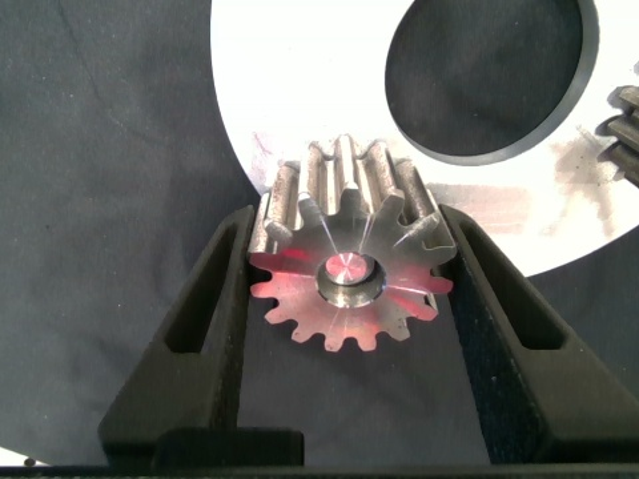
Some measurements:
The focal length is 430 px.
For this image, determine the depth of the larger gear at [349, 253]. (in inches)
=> about 4.2 in
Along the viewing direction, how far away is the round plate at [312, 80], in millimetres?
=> about 110 mm
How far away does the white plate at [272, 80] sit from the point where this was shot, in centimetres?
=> about 11.0 cm
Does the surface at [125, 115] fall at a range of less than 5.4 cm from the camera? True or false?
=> false
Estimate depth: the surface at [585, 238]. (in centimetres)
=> about 13.3 cm
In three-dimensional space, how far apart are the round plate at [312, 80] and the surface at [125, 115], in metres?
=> about 0.056 m
